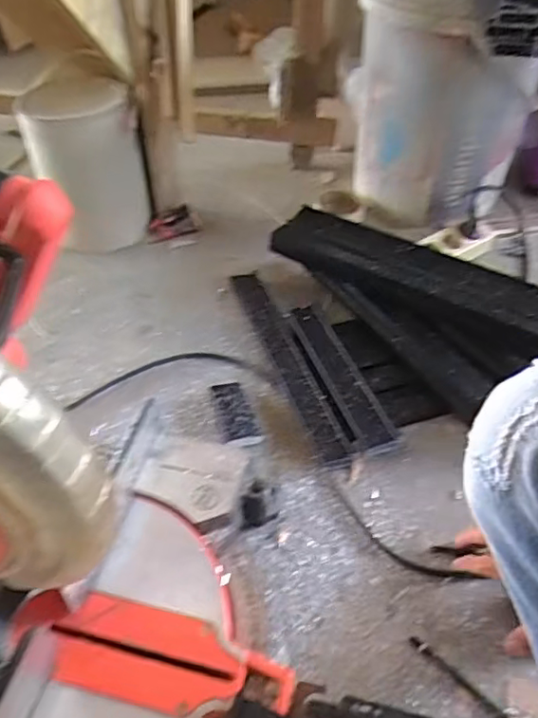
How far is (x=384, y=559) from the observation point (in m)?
0.613

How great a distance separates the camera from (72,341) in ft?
2.739

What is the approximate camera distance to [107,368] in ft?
2.626

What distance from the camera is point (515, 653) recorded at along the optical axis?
54.7cm

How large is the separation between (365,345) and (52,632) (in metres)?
0.501

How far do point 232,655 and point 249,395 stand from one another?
33.9 cm

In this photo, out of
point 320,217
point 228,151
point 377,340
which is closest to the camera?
point 377,340

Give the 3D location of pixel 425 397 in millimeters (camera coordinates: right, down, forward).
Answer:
(198, 49, 739)

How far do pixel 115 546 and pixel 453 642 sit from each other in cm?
33.2

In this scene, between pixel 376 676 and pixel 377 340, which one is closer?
pixel 376 676

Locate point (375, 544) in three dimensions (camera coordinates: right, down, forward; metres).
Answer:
(0.113, 0.198, 0.626)

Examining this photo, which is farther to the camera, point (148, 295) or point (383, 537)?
point (148, 295)

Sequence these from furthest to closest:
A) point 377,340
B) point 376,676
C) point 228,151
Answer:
point 228,151
point 377,340
point 376,676

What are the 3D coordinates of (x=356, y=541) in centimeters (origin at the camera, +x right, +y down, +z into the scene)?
(9.3, 19.5, 62.8)

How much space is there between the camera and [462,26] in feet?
2.518

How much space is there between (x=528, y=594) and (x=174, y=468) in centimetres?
36.1

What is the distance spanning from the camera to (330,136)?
1.104 metres

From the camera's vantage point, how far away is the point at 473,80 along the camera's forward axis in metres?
0.823

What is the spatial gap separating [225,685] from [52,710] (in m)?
0.135

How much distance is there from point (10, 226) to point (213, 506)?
1.195 ft

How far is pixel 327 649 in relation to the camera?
0.553 metres

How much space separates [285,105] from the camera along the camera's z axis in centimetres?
104.4

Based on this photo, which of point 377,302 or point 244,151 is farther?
point 244,151
